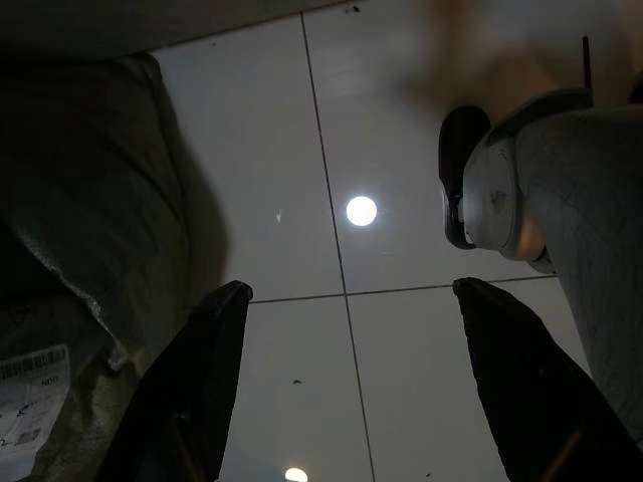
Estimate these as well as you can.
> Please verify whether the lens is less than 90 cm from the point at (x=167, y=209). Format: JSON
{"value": true}
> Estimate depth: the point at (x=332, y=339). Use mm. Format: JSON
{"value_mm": 713}
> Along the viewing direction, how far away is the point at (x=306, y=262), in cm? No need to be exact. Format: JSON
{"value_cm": 67}
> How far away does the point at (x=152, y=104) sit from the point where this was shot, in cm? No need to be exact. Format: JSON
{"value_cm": 58}
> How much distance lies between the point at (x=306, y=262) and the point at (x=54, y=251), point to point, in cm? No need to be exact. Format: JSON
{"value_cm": 38}
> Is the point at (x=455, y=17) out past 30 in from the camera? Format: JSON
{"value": false}
